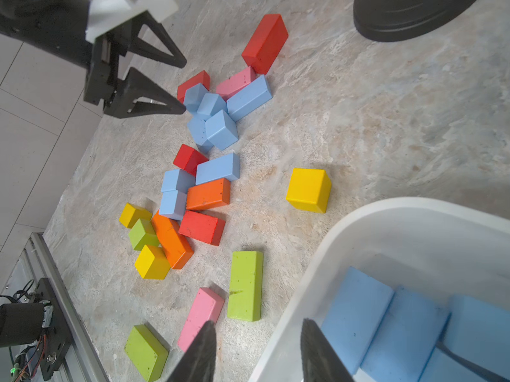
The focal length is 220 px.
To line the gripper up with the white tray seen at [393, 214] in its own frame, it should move 8.0 cm to the right and 2.5 cm up.
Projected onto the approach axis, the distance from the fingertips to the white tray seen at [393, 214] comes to 5.3 cm.
